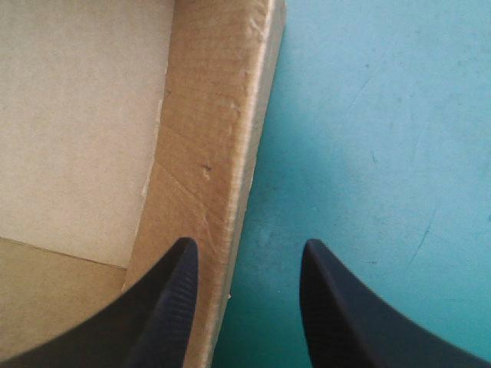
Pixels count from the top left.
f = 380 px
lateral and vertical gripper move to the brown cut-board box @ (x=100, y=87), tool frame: Left: 93 mm, up: 35 mm.
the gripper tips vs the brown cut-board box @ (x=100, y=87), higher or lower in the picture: Lower.
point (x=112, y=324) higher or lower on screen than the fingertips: Lower.
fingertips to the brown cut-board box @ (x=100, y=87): 170 mm.
